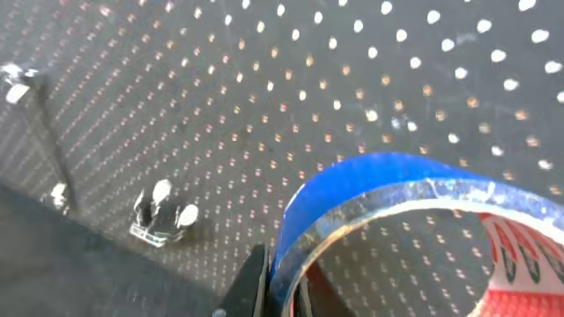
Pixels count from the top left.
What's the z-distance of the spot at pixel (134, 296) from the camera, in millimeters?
The depth of the spot at pixel (134, 296) is 362mm.
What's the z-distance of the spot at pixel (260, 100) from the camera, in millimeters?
The depth of the spot at pixel (260, 100) is 233mm.
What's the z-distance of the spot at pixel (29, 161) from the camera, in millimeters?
The depth of the spot at pixel (29, 161) is 440mm.
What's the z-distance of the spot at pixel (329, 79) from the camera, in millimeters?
The depth of the spot at pixel (329, 79) is 203mm.
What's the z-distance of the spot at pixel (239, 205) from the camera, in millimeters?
The depth of the spot at pixel (239, 205) is 295mm.
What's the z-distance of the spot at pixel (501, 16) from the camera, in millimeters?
The depth of the spot at pixel (501, 16) is 151mm.
